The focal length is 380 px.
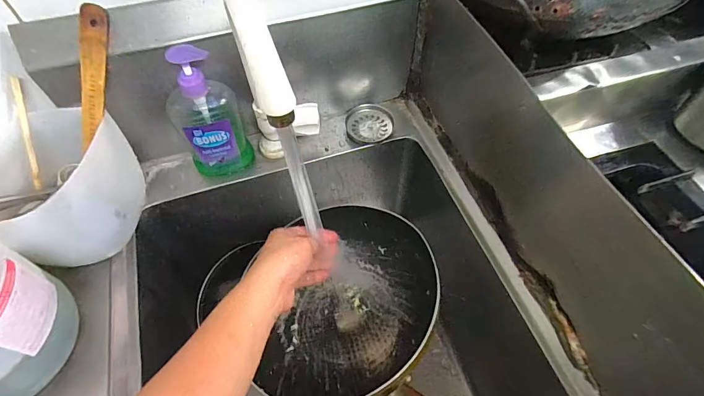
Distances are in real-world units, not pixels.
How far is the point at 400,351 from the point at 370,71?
41.7 centimetres

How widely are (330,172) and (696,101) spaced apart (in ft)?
2.001

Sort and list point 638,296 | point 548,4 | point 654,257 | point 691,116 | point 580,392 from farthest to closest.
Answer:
1. point 691,116
2. point 548,4
3. point 580,392
4. point 638,296
5. point 654,257

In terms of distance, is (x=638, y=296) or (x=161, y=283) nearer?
(x=638, y=296)

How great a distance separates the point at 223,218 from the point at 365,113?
29.6 centimetres

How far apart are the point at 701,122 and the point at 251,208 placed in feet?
2.506

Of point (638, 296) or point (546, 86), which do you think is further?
point (546, 86)

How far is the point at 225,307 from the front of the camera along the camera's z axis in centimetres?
33.1

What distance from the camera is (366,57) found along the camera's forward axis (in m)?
0.576

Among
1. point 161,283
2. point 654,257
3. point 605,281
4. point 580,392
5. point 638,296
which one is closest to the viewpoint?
point 654,257

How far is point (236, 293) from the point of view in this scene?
342 mm

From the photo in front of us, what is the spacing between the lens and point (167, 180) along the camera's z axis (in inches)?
21.92

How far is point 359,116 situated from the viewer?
615 millimetres

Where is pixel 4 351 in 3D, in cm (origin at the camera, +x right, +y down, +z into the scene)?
(-30.5, 13.4, 33.1)

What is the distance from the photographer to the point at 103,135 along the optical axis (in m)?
0.443

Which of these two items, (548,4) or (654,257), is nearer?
(654,257)

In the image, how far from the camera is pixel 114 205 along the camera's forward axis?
1.470ft

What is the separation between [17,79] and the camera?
1.435 ft

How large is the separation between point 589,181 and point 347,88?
0.398 meters

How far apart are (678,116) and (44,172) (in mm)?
968

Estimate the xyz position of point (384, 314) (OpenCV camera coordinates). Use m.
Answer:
(0.046, 0.165, 0.538)

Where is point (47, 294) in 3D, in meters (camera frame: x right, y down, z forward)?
(-0.303, 0.096, 0.376)

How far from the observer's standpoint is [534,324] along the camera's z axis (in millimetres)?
441
